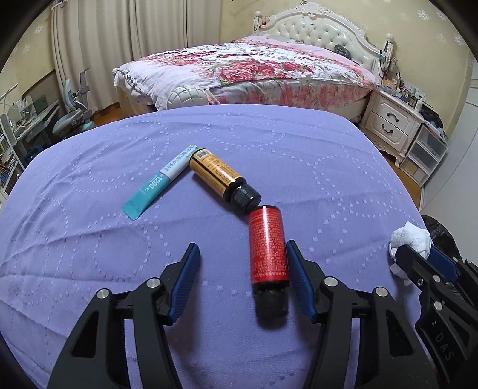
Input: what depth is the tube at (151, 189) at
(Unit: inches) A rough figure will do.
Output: Around 6in
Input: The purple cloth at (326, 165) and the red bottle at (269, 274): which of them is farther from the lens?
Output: The purple cloth
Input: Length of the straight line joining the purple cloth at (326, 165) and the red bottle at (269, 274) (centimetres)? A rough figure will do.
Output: Around 14cm
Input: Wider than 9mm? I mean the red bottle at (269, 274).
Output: Yes
